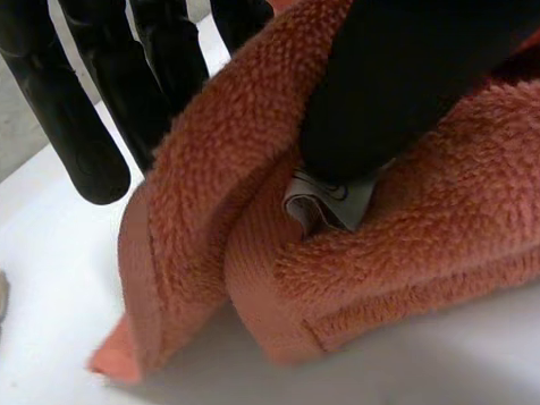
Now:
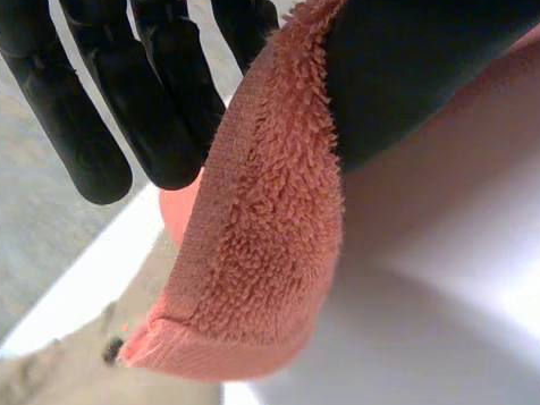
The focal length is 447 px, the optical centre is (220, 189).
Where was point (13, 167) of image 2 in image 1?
out of view
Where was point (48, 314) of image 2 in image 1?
out of view
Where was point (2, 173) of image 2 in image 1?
out of view
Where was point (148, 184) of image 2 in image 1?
out of view
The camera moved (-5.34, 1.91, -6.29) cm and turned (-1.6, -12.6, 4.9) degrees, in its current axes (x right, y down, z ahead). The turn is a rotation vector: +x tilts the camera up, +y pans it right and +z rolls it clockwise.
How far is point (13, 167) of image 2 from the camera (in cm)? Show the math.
Match in image 1: out of view, so can't triangulate
Estimated depth: about 57.1 cm
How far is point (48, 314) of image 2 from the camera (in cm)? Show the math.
Match in image 1: out of view, so can't triangulate
Estimated depth: about 53.9 cm
